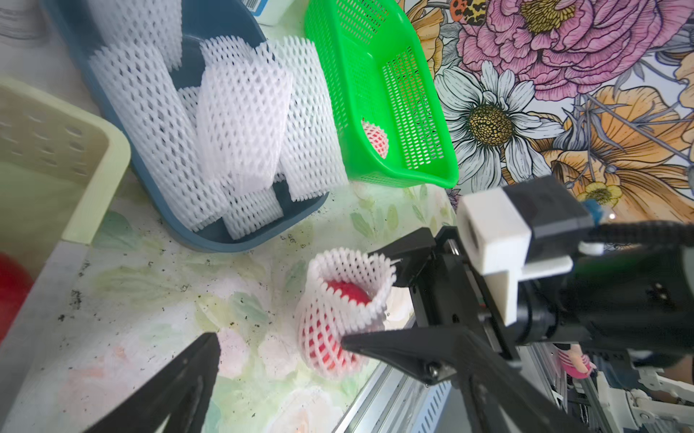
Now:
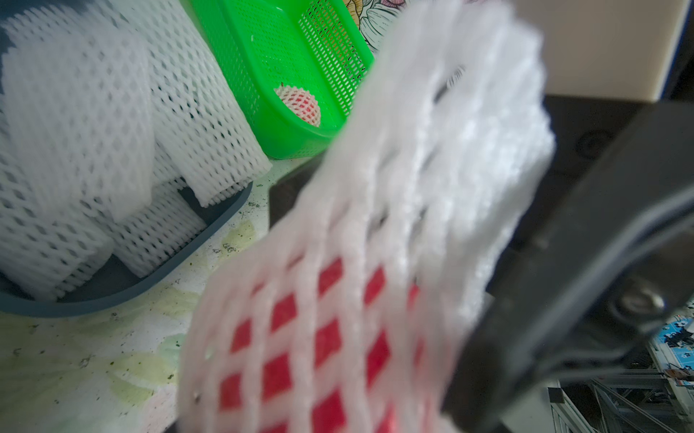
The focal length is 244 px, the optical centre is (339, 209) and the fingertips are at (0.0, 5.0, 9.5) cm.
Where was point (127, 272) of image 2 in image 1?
[225, 231]
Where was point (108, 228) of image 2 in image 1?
[227, 197]
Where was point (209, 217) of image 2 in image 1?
[286, 209]
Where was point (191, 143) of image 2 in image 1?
[298, 151]
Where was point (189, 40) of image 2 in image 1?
[317, 78]
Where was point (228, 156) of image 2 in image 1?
[321, 168]
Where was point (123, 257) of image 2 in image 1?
[226, 220]
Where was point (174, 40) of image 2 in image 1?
[308, 77]
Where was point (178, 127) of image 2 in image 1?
[293, 137]
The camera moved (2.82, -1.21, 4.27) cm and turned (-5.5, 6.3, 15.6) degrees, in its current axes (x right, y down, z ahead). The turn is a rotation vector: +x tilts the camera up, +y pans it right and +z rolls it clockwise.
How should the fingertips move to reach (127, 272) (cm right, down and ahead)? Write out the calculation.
Same point in image 1: (225, 231)
Lens distortion: small
Without the rotation = (225, 231) rotated by (5.5, -6.3, -15.6) degrees = (200, 243)
Parallax in x = 200 - 127 = 73 px
Pixels from centre = 200 - 339 = -139 px
Depth = (focal length * move right - pixels from centre * move ahead) / parallax = (244 * 2.82 - (-139) * 4.27) / 73 = (688.08 - (-593.53)) / 73 = 1281.61 / 73 = 17.6 cm
Right of the camera ≈ -15.4 cm
Down from the camera ≈ 4.3 cm
From the fingertips = (right, down, depth) - fingertips = (-15.4, 4.3, 17.6) - (0.0, 5.0, 9.5) = (-15.4, -0.7, 8.1) cm
If I closed now, would that point be between the fingertips? no
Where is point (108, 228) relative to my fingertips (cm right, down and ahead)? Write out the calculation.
Same point in image 1: (227, 197)
Lens distortion: small
Without the rotation = (227, 197) rotated by (5.5, -6.3, -15.6) degrees = (190, 209)
Parallax in x = 190 - 108 = 82 px
Pixels from centre = 190 - 339 = -149 px
Depth = (focal length * move right - pixels from centre * move ahead) / parallax = (244 * 2.82 - (-149) * 4.27) / 82 = (688.08 - (-636.23)) / 82 = 1324.31 / 82 = 16.2 cm
Right of the camera = (x - centre x) * depth / focal length = (108 - 339) * 16.2 / 244 = -15.3 cm
Down from the camera = (y - centre y) * depth / focal length = (228 - 209) * 16.2 / 244 = 1.3 cm
From the fingertips = (right, down, depth) - fingertips = (-15.3, 1.3, 16.2) - (0.0, 5.0, 9.5) = (-15.3, -3.7, 6.7) cm
If I closed now, would that point be between the fingertips? no
